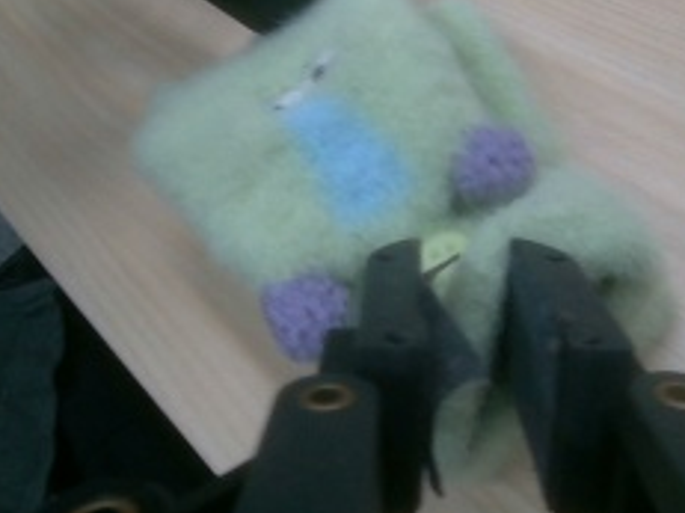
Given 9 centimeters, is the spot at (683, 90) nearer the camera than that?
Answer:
no
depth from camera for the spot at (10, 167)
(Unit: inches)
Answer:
approx. 9.1 inches
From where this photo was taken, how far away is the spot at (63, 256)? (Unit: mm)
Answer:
approx. 205 millimeters
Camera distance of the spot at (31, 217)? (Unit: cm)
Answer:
approx. 21.7 centimeters
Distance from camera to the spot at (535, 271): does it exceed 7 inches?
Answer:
no
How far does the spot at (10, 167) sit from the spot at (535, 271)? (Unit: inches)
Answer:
approx. 8.0 inches
